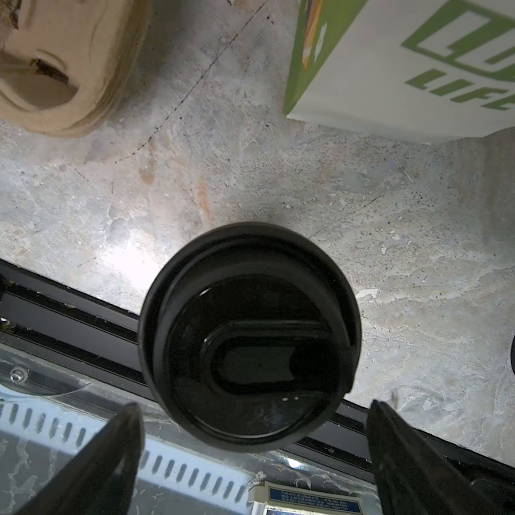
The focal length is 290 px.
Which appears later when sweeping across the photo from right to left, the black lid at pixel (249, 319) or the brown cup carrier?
the brown cup carrier
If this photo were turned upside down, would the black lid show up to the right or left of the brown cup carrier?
left
